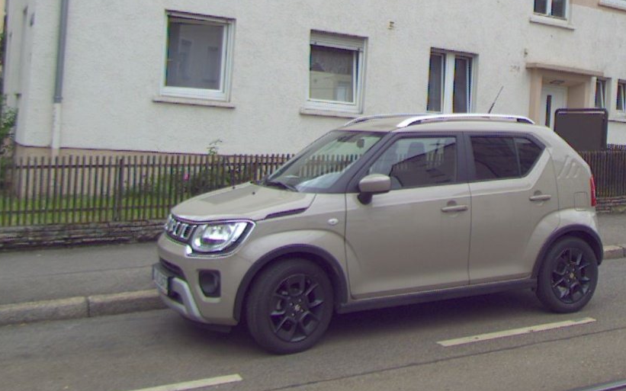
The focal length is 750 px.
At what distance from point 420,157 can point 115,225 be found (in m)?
3.68

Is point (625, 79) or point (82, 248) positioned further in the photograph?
point (625, 79)

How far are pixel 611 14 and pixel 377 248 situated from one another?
13444 millimetres

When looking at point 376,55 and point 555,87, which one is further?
point 555,87

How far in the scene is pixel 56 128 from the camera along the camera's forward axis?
1194 centimetres

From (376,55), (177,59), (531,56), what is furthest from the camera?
(531,56)

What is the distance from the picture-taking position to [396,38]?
1411cm

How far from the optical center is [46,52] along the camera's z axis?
11785 mm

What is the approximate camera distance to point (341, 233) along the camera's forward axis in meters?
5.24

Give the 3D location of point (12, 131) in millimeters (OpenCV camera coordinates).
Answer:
(-4880, -1042, 13132)

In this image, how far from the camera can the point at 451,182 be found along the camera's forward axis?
5.64 m

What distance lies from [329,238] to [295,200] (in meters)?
0.35

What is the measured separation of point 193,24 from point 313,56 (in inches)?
86.8

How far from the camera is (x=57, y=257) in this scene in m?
7.60

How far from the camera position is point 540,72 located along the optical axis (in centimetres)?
1550

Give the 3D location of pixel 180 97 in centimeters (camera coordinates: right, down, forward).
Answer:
(-213, -156, 1261)

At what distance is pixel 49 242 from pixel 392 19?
7.99 meters

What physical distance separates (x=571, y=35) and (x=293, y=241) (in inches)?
502

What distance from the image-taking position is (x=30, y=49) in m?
11.7

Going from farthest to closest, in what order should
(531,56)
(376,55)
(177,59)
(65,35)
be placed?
(531,56) > (376,55) > (177,59) > (65,35)

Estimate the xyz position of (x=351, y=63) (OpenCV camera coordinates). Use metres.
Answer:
(0.75, -2.39, 14.08)

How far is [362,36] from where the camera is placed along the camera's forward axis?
13895 mm

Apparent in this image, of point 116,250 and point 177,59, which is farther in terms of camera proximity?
point 177,59
